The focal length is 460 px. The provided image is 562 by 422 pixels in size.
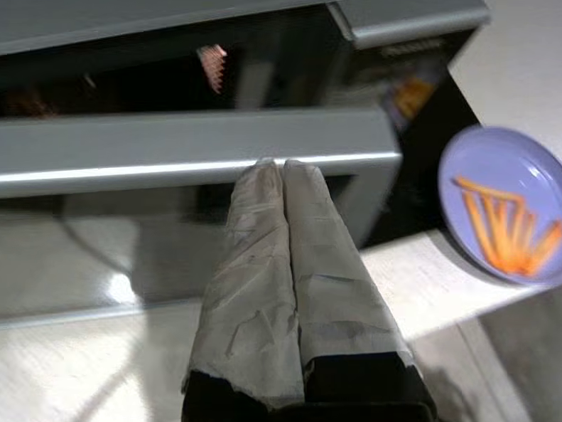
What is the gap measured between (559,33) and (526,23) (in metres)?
0.057

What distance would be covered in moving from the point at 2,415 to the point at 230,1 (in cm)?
37.3

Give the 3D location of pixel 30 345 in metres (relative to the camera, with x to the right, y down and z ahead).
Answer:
(-0.223, 0.120, 0.393)

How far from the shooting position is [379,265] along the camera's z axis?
1.692 ft

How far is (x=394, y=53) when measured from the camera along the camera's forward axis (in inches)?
11.29

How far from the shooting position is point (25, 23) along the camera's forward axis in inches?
7.76

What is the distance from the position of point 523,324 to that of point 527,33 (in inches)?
38.87

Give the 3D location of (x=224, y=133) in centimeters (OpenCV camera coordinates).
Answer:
(-2.4, -3.2, 19.3)

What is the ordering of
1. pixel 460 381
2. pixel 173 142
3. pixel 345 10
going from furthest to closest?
1. pixel 460 381
2. pixel 345 10
3. pixel 173 142

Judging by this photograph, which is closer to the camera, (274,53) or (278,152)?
(278,152)

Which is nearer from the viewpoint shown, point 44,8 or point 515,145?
point 44,8

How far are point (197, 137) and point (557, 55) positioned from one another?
2.456 feet

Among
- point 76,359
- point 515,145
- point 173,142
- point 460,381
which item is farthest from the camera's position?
point 460,381

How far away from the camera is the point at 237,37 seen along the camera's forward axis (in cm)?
25.8

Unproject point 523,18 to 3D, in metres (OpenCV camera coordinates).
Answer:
(0.382, -0.304, 0.761)

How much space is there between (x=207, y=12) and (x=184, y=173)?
9.5 centimetres

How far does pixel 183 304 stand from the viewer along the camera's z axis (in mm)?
442

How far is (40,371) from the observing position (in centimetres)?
38.8

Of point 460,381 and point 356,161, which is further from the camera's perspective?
point 460,381

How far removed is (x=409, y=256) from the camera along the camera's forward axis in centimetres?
53.0

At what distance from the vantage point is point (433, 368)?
1.342 metres

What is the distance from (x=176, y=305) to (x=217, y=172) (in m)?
0.285

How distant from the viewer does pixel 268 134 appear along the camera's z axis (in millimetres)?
197
